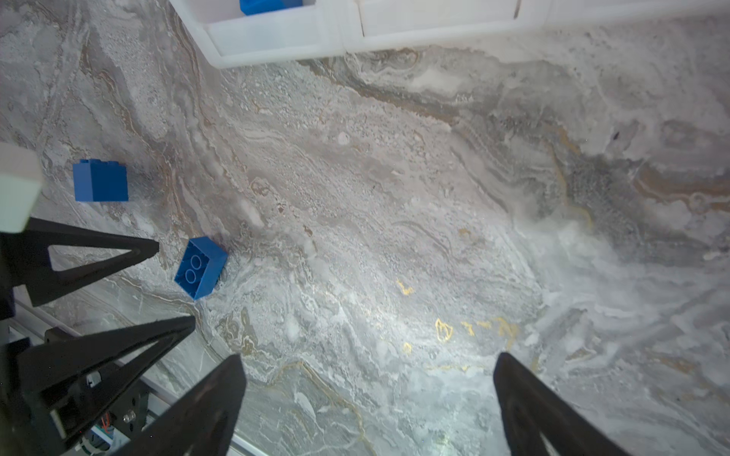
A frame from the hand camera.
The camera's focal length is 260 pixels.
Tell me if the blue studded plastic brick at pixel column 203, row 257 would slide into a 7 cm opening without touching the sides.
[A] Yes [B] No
[A]
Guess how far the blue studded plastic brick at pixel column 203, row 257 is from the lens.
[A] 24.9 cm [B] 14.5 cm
[A]
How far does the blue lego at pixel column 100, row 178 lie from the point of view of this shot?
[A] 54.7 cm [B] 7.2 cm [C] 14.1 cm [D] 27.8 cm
[D]
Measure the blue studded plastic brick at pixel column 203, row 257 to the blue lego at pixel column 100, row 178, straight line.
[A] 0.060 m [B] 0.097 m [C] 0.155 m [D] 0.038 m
[C]
